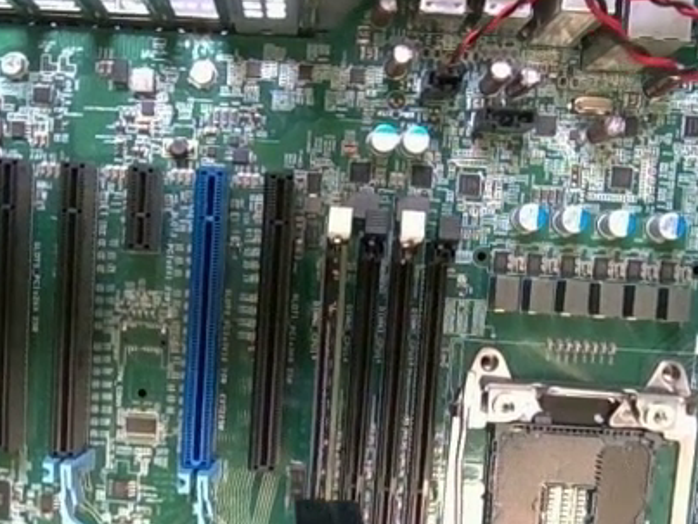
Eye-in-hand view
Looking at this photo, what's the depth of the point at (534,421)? Roughly 21 cm.
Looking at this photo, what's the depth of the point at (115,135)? Roughly 21 cm.
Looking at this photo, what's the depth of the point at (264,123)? Roughly 21 cm.
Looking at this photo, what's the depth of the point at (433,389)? Roughly 21 cm.
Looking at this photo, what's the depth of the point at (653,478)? Roughly 22 cm.
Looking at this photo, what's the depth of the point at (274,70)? Roughly 21 cm.
